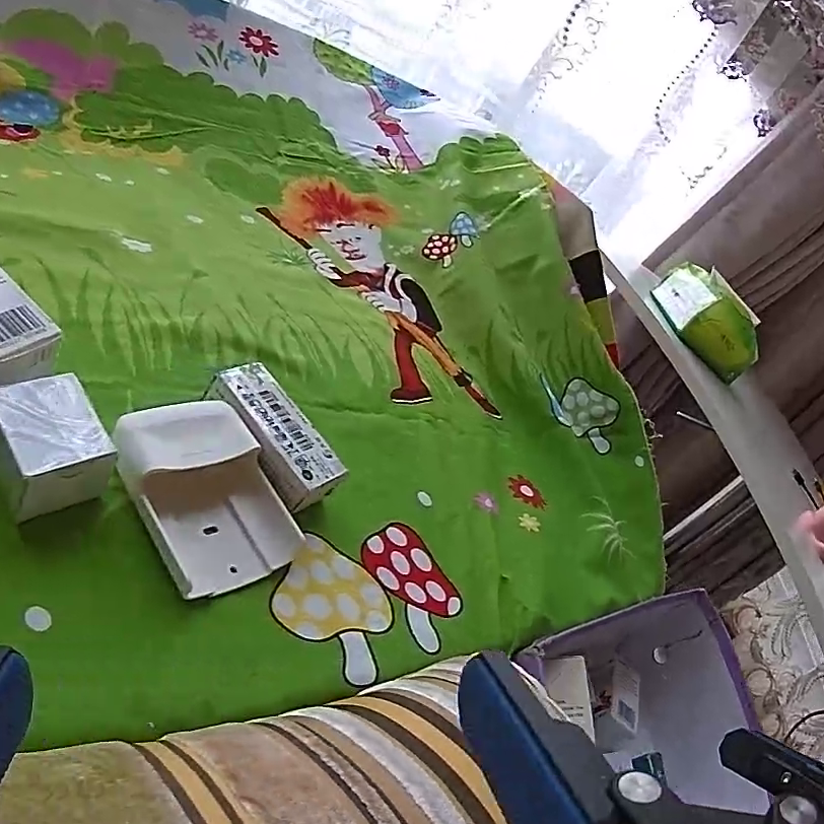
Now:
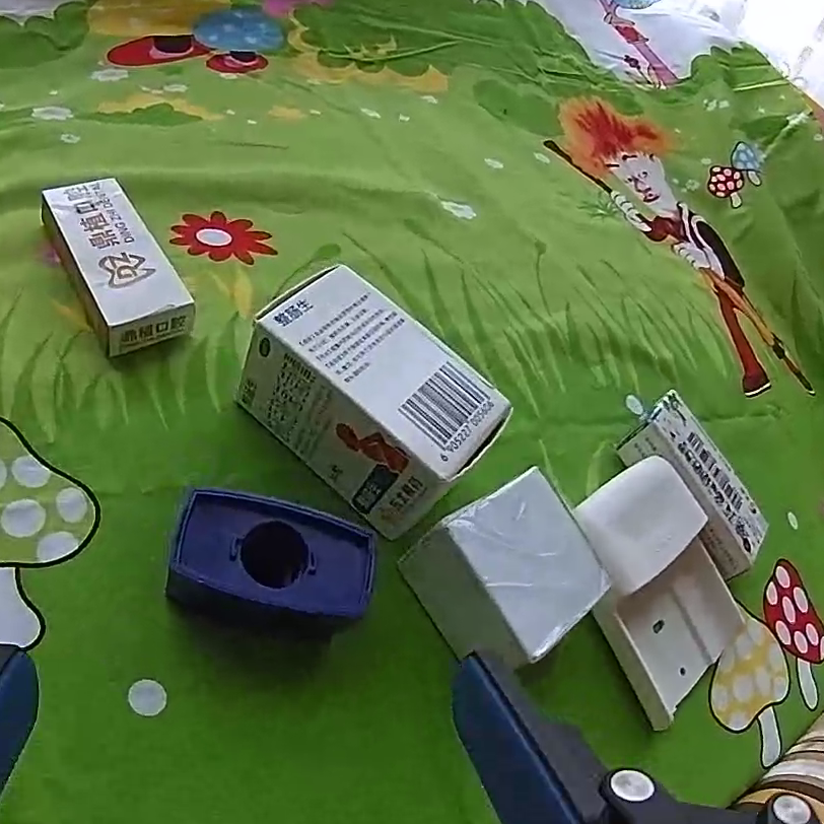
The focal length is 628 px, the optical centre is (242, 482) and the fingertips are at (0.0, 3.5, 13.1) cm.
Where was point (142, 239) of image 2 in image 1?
out of view
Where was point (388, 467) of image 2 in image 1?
out of view
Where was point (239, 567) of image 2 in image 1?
out of view
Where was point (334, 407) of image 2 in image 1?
out of view
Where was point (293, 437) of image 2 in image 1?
out of view
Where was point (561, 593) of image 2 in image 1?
[67, 447]
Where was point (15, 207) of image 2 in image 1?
out of view
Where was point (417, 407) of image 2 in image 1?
out of view
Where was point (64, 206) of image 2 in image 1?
out of view
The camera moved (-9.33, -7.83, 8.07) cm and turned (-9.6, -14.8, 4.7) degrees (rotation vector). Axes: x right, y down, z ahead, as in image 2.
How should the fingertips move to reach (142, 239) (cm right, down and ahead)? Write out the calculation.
Match in image 1: out of view, so can't triangulate
Depth by eye ~ 20.4 cm
Right of the camera ~ -3.5 cm
Down from the camera ~ -8.4 cm
From the fingertips = (right, down, depth) - fingertips = (-3.5, -8.4, 20.4) - (0.0, 3.5, 13.1) = (-3.5, -11.9, 7.3) cm
Would the fingertips close on that exact spot? no
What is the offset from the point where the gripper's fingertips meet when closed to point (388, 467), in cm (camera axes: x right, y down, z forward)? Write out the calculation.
Match in image 1: out of view, so can't triangulate
Depth by eye ~ 16.2 cm
Right of the camera = (x - centre x) * depth / focal length = (388 - 242) * 16.2 / 628 = 3.8 cm
Down from the camera = (y - centre y) * depth / focal length = (467 - 482) * 16.2 / 628 = -0.4 cm
From the fingertips = (right, down, depth) - fingertips = (3.8, -0.4, 16.2) - (0.0, 3.5, 13.1) = (3.8, -3.9, 3.1) cm
Would the fingertips close on that exact spot? no
